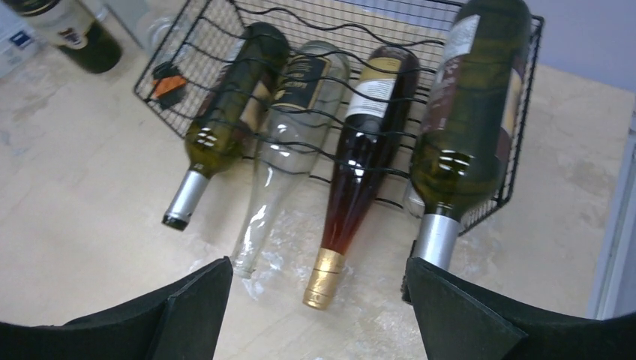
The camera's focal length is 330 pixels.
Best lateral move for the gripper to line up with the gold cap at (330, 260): right.
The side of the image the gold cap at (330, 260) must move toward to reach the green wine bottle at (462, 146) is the right.
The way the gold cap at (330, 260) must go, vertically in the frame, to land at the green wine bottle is up.
